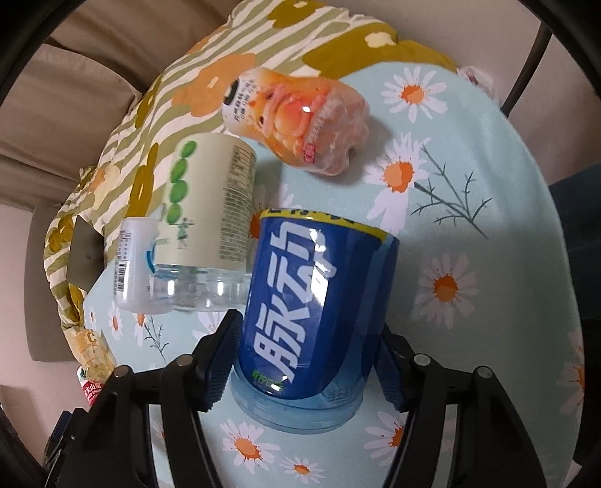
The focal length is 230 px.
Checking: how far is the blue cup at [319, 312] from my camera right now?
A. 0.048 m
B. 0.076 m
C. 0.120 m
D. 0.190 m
B

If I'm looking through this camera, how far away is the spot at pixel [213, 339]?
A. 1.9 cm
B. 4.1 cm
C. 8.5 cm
C

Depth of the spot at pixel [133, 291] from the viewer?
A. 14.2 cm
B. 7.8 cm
A

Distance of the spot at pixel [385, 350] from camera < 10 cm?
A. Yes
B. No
A

